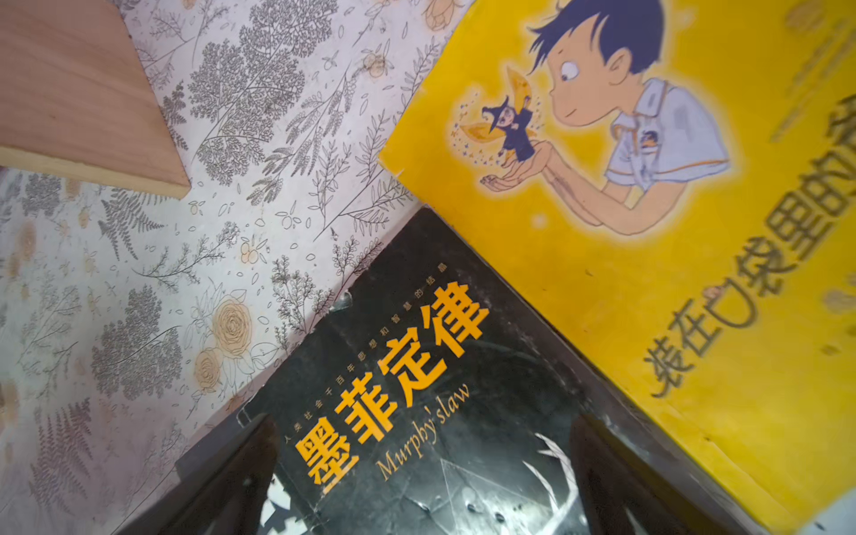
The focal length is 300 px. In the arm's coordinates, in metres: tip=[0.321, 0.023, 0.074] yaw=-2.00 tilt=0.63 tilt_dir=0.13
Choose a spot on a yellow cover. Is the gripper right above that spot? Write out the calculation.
Yellow cover: pixel (643, 171)
Spot straight below the gripper: (461, 386)
Error right in the picture: about 0.075 m
Error up in the picture: about 0.087 m
Picture right, in the arm's axes = (cos(yaw), sin(yaw)) = (cos(-2.00), sin(-2.00)) = (-0.416, -0.909)
Picture up, in the arm's axes = (-sin(yaw), cos(yaw)) = (0.909, -0.416)
Move = error right * picture right + error up * picture up = 0.075 * (-0.416, -0.909) + 0.087 * (0.909, -0.416) = (0.048, -0.104) m
Target = tip + move = (0.321, 0.023) + (0.048, -0.104) = (0.369, -0.081) m
Length of the move = sqrt(0.048^2 + (-0.104)^2) = 0.115 m
Lined up (within 0.02 m)? 0.115 >= 0.02, so no
